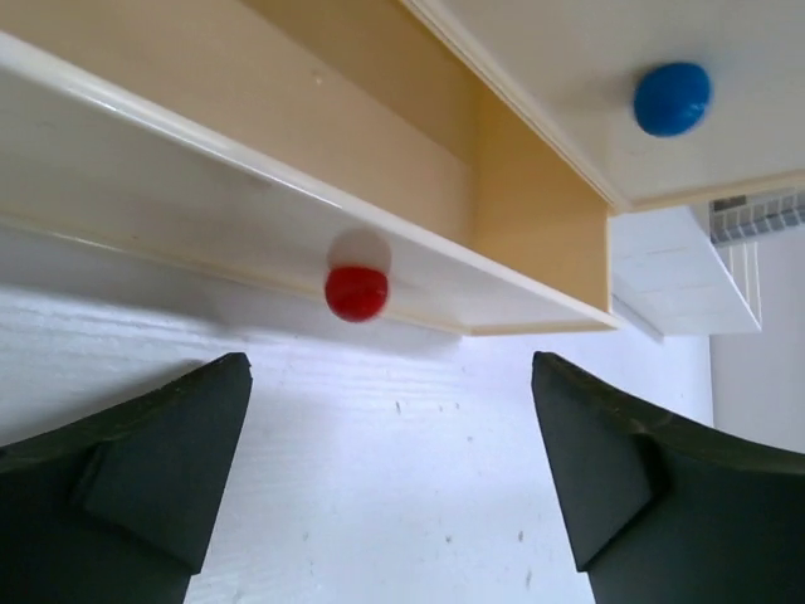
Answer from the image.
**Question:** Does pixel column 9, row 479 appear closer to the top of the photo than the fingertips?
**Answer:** no

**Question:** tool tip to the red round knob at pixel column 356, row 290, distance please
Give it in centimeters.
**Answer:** 2.4 centimeters

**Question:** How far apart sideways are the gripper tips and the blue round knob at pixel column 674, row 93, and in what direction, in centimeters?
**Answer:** right 7.6 centimeters

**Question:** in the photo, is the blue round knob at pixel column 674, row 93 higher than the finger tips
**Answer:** yes

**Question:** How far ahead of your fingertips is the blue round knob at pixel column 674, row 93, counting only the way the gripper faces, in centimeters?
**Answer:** 4.2 centimeters

